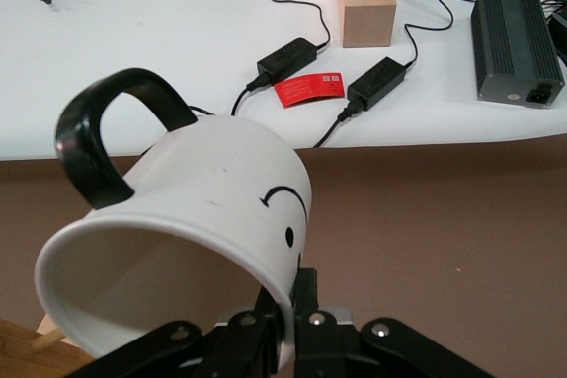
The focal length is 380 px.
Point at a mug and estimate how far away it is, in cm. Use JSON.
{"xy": [187, 270], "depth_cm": 19.1}
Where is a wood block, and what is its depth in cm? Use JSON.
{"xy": [366, 3], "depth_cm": 67.8}
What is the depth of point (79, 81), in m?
0.692
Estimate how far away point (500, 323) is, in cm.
42.7
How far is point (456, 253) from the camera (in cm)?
47.8
